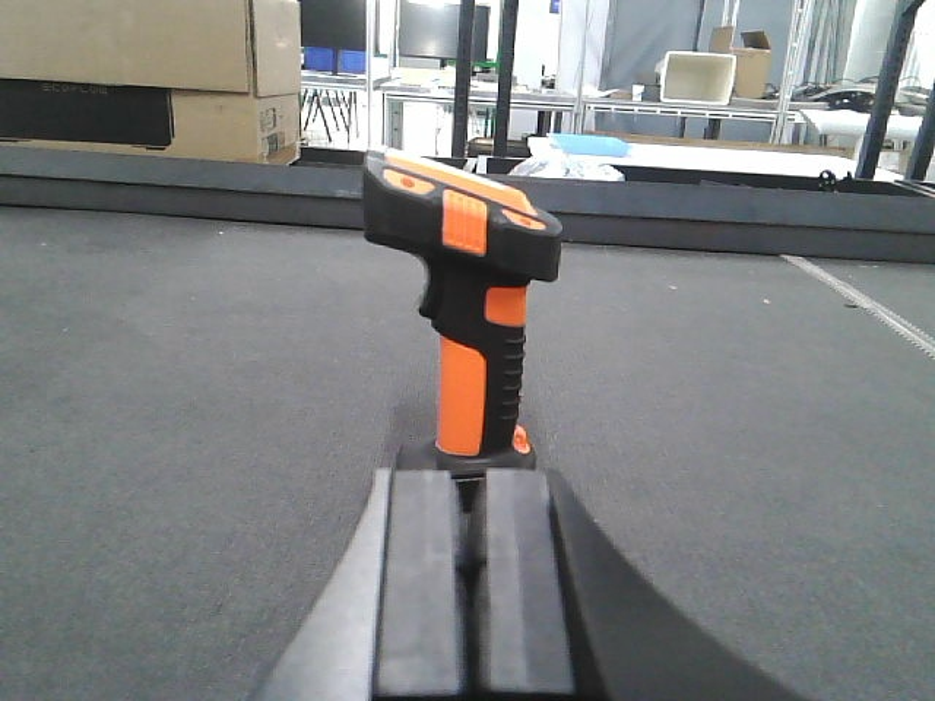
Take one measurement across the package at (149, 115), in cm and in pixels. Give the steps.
Real span ~ 8.6 cm
Endpoints: (147, 153), (151, 87)
Span in the image = sqrt((151 - 147)**2 + (153 - 87)**2) = 66 px
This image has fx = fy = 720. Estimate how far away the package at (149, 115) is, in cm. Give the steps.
Depth = focal length * real span / span in the image = 720 * 8.6 / 66 = 93.8 cm
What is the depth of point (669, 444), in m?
0.47
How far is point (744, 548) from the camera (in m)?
0.38
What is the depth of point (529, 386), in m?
0.55
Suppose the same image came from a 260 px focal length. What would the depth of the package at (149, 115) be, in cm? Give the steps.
Depth = focal length * real span / span in the image = 260 * 8.6 / 66 = 33.9 cm
